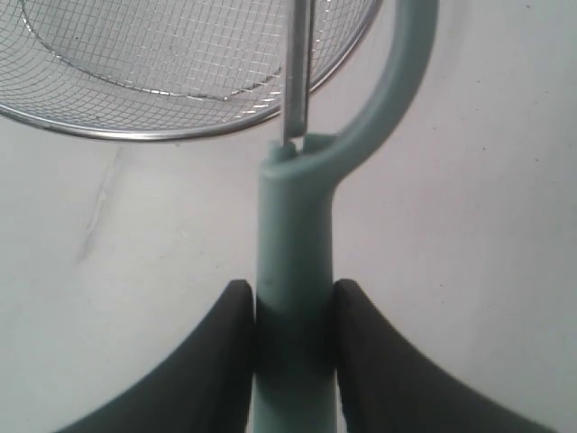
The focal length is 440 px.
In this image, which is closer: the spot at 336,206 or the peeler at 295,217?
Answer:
The peeler at 295,217.
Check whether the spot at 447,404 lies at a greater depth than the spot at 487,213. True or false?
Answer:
False.
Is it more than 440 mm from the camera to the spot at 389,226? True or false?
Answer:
False.
